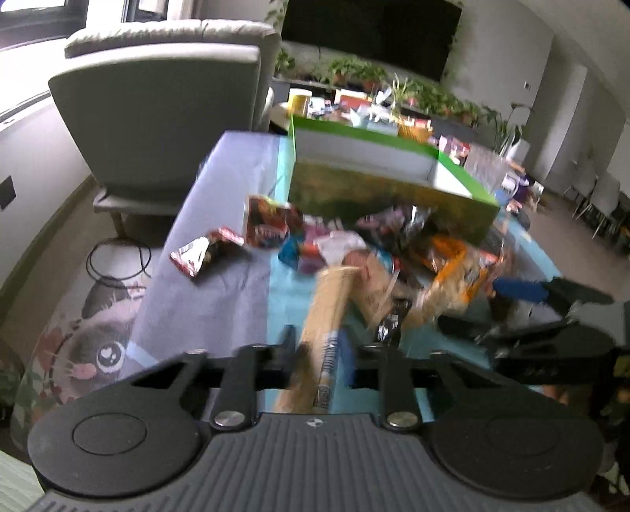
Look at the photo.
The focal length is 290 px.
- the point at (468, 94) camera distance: 249.6 cm.
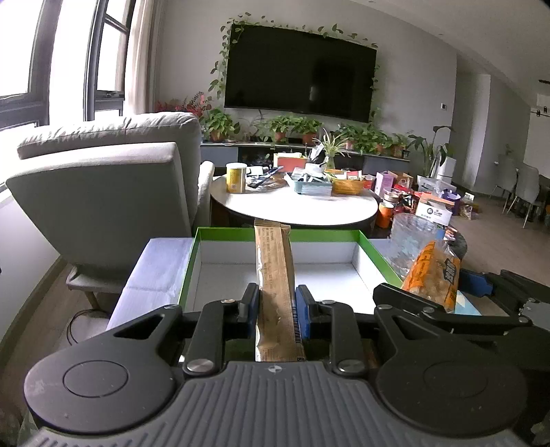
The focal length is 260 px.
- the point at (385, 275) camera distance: 34.9 cm.
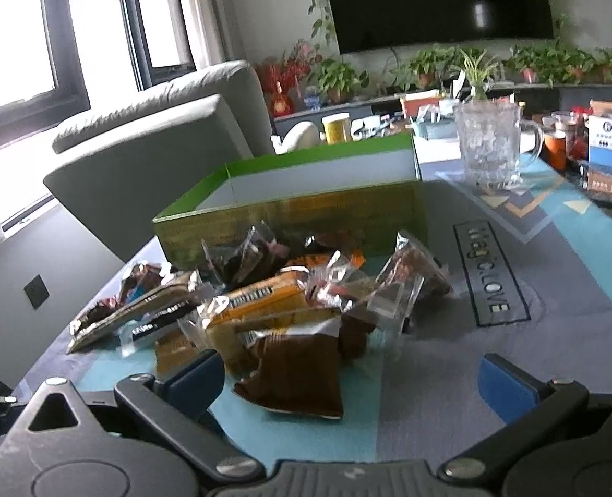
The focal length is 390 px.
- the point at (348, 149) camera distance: 51.9 cm.
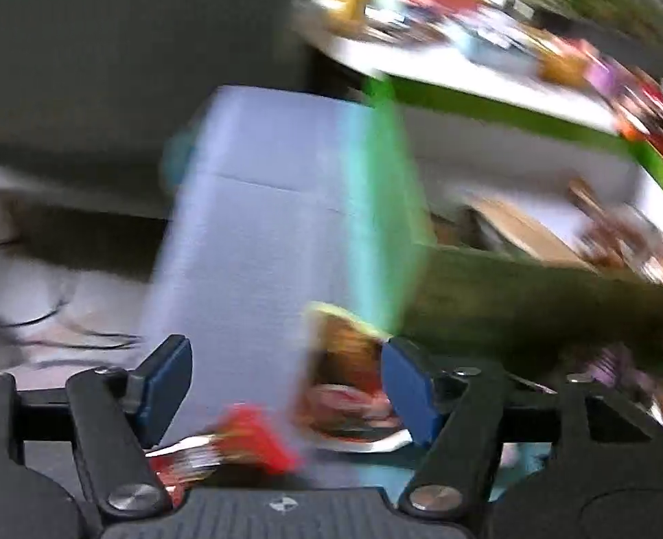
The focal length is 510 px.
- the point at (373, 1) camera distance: 95.1 cm.
